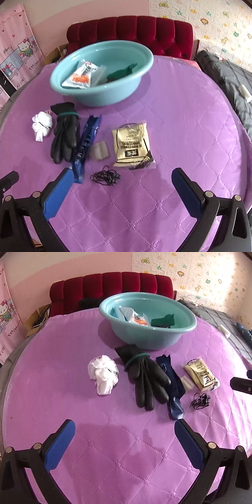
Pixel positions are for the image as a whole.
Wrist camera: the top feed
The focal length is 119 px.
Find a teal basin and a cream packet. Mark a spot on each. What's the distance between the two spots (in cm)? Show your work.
Teal basin: pixel (106, 97), depth ≈ 24.5 cm
Cream packet: pixel (132, 144), depth ≈ 22.4 cm
Difference in the image plane ≈ 11.2 cm
Depth difference = 24.5 − 22.4 = 2.1 cm
Straight-line distance = √(difference in the image plane² + depth difference²) = √(11.2² + 2.1²) = 11.4 cm
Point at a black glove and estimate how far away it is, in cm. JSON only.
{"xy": [65, 135], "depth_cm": 23.4}
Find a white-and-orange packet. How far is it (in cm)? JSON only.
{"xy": [81, 75], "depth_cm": 27.1}
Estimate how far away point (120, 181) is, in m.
0.207
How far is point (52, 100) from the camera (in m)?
0.333
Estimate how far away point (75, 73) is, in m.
0.257
